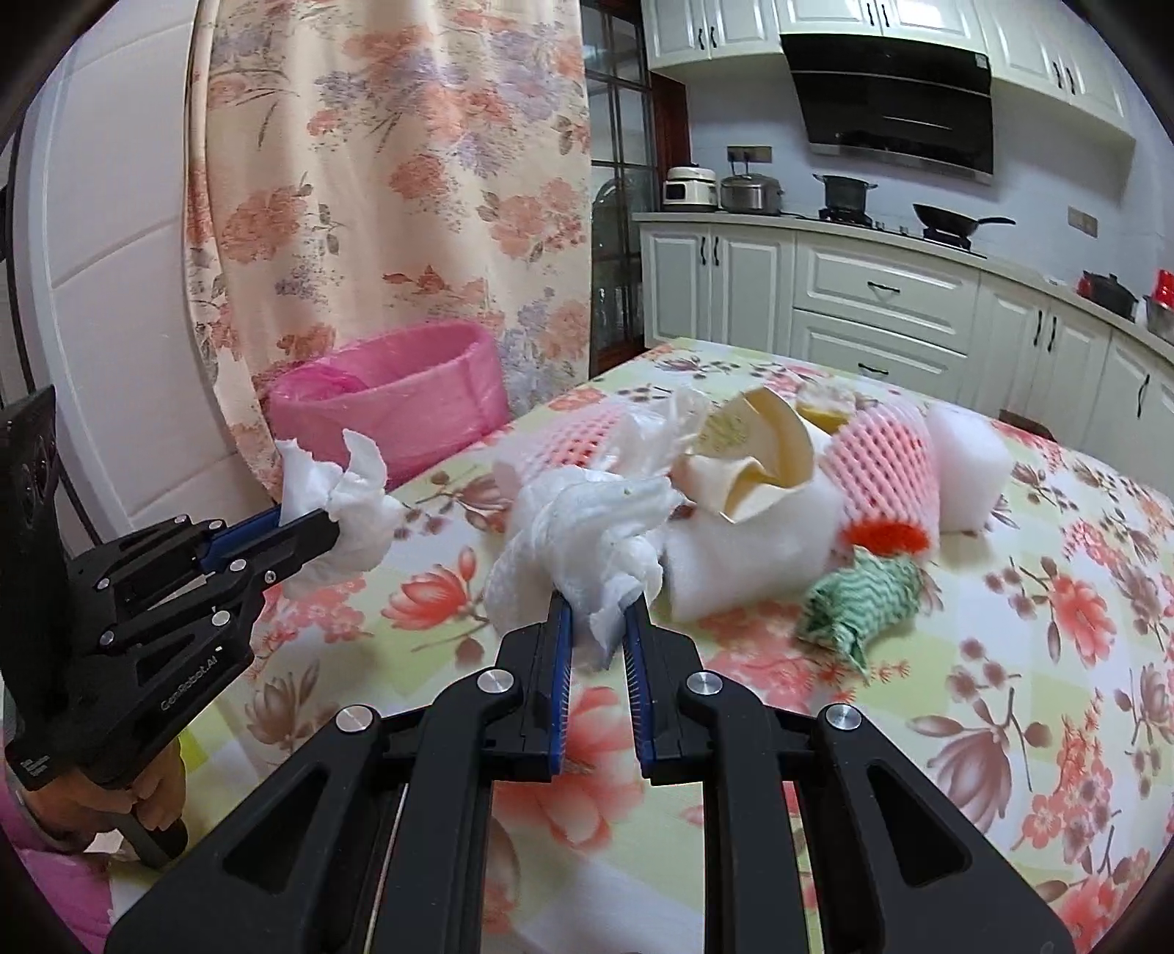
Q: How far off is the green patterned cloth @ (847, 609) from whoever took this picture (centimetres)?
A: Roughly 16.7 centimeters
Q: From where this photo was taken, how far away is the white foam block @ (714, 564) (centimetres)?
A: Roughly 20.3 centimeters
